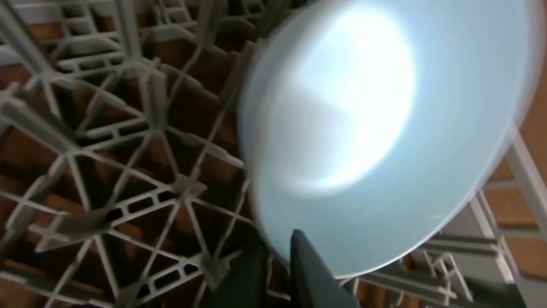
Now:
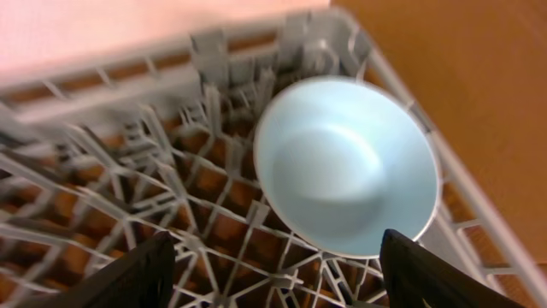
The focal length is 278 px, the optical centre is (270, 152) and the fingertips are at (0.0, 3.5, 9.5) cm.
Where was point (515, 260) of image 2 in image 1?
out of view
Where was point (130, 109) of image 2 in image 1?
out of view
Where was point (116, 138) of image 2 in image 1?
[50, 29]
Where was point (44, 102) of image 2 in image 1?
out of view
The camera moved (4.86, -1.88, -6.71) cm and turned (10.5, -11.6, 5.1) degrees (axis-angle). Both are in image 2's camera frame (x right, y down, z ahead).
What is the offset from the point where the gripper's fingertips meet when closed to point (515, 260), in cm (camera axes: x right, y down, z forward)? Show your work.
In image 1: out of view, so can't triangulate
Depth: about 19.9 cm
Right of the camera: about 17.7 cm
Down from the camera: about 7.8 cm
Offset = (right, down, depth) - fingertips = (17.7, 7.8, 19.9) - (0.0, 3.5, 9.5) = (17.7, 4.3, 10.4) cm
Between the fingers? no
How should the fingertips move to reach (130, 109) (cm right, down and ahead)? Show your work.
In image 1: out of view, so can't triangulate
Depth: about 27.8 cm
Right of the camera: about -14.2 cm
Down from the camera: about -4.4 cm
Offset = (right, down, depth) - fingertips = (-14.2, -4.4, 27.8) - (0.0, 3.5, 9.5) = (-14.2, -7.9, 18.3) cm
Between the fingers? no
